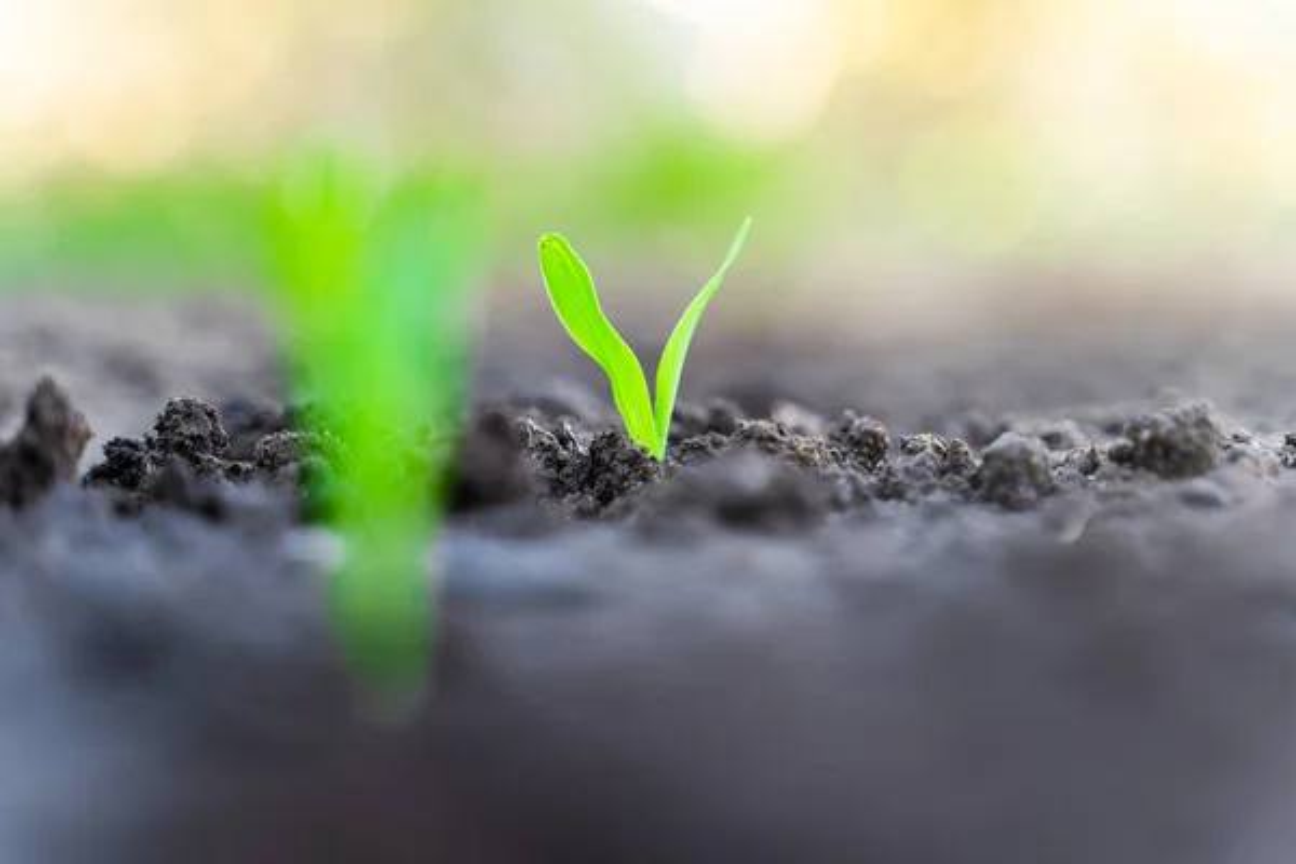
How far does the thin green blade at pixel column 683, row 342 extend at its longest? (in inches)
1.8 inches
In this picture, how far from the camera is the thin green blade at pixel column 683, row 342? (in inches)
12.6 inches
